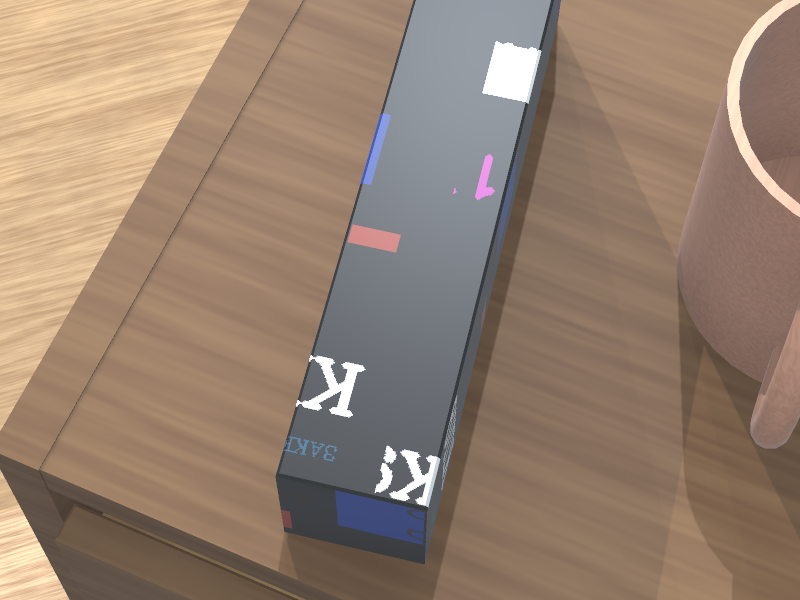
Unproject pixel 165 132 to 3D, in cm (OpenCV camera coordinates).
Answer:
(-28.8, -20.5, 223.9)

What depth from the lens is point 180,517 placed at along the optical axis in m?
0.496

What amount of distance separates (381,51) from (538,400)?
0.125 metres

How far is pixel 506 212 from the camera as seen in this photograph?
0.513 m

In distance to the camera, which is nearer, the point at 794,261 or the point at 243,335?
the point at 794,261

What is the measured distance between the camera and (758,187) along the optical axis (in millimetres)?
443

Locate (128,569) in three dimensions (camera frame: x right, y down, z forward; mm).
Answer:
(-75, 75, 507)

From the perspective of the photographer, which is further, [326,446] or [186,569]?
[186,569]

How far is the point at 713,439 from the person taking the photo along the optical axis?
0.506m

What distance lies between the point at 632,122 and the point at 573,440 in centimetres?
10.6

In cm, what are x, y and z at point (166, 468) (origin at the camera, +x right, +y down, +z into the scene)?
(-6.4, 4.6, 50.2)

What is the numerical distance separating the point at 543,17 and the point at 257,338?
0.122m

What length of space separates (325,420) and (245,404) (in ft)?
0.179

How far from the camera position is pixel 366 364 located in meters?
0.469

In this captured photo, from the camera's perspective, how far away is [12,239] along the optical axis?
7.126ft

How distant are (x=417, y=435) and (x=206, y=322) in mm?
90

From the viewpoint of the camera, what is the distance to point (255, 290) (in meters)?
0.526

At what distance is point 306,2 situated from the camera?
1.875 ft

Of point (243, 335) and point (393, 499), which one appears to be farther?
point (243, 335)

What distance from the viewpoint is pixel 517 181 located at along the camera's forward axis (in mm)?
536

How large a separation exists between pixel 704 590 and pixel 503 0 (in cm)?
17.4
